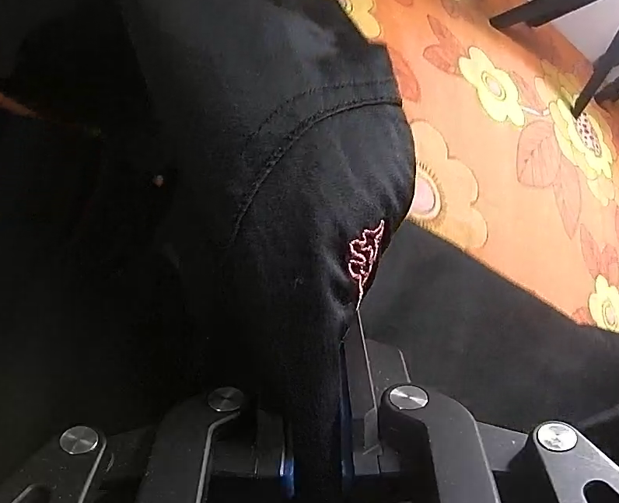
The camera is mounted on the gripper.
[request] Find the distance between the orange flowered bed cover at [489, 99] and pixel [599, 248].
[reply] 16 cm
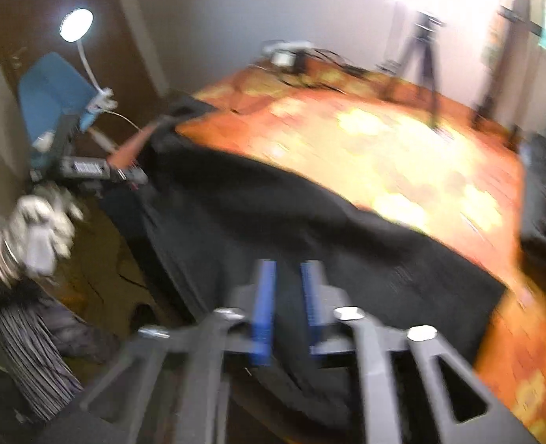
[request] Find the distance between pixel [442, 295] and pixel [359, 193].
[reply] 16 cm
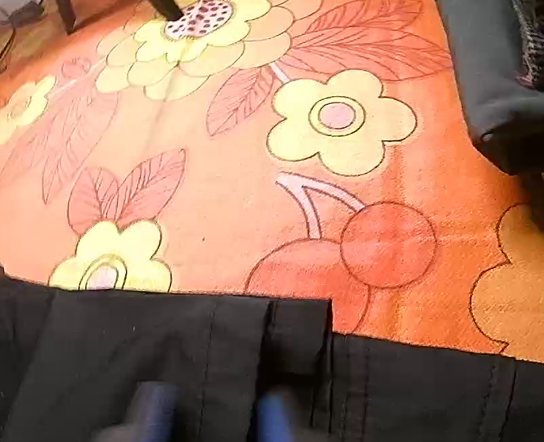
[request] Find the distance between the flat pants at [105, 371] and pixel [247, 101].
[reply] 15 cm
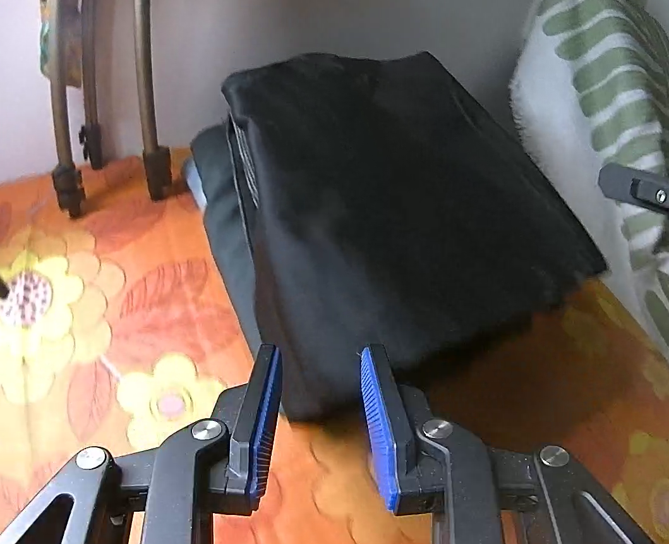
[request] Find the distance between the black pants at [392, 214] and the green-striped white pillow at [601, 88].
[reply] 47 cm
